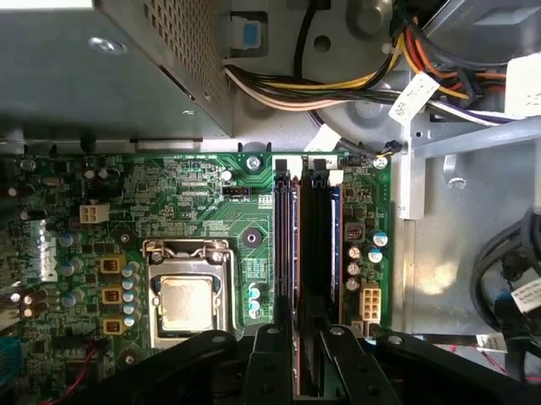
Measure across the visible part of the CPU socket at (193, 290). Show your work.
Real size ~ 4.6 cm
Endpoints: (149, 294), (227, 288)
Size in the image = sqrt((227 - 149)**2 + (294 - 288)**2) = 78 px
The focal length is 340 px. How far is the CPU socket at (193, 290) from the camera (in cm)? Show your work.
Distance from the camera = focal length * real size / size in the image = 340 * 4.6 / 78 = 20.1 cm
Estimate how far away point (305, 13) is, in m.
0.194
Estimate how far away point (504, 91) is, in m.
0.188
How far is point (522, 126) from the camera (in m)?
0.105
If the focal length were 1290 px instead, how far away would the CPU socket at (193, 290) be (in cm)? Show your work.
Distance from the camera = focal length * real size / size in the image = 1290 * 4.6 / 78 = 76.1 cm
